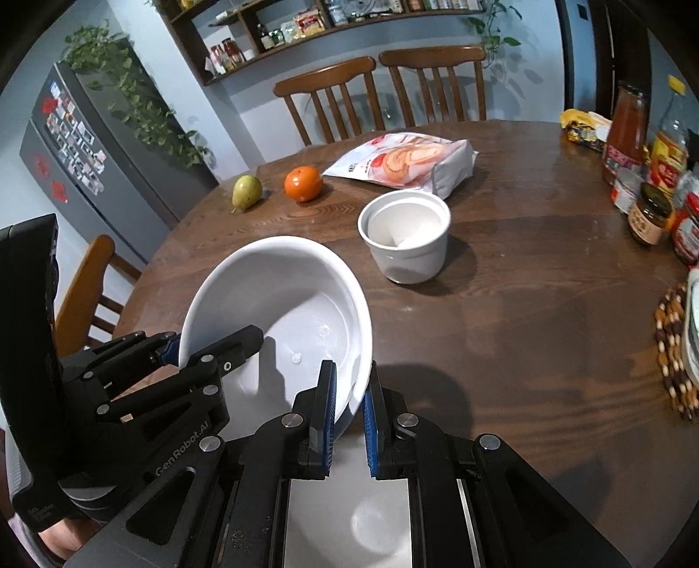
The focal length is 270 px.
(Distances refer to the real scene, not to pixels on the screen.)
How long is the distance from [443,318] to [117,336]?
593 millimetres

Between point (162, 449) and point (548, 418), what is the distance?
0.24 m

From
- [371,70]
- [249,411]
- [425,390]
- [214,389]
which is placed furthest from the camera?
[371,70]

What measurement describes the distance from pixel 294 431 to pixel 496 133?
565mm

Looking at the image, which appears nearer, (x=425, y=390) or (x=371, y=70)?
(x=425, y=390)

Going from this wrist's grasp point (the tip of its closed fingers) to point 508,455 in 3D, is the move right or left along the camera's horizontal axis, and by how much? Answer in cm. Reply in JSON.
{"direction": "right", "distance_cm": 4.6}

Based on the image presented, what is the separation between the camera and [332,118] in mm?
1010

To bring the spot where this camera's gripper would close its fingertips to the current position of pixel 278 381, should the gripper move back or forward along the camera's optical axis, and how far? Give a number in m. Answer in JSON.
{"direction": "forward", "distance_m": 0.029}

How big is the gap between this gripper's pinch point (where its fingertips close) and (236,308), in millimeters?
82

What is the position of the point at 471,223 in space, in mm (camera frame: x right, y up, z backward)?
(147, 89, -285)

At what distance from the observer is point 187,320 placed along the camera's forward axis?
0.14 metres

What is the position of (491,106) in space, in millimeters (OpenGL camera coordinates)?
(716, 960, -941)

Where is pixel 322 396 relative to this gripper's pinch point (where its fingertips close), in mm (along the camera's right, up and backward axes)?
(-10, 2, 38)

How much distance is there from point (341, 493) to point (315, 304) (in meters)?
0.15

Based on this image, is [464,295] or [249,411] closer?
[249,411]

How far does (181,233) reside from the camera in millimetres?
529

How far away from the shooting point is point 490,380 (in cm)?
19.1

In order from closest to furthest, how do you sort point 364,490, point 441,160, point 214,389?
1. point 214,389
2. point 364,490
3. point 441,160

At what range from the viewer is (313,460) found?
67mm

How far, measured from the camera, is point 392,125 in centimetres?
110.3

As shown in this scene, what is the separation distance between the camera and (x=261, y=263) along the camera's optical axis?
0.491 feet

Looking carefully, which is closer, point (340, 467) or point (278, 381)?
point (278, 381)

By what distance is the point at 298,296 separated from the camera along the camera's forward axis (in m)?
0.16

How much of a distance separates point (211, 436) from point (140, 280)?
620 mm

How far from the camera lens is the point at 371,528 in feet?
0.49

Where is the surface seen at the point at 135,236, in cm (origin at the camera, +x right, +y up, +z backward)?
(-113.0, 33.7, -108.6)

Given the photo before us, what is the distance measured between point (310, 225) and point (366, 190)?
0.10 m
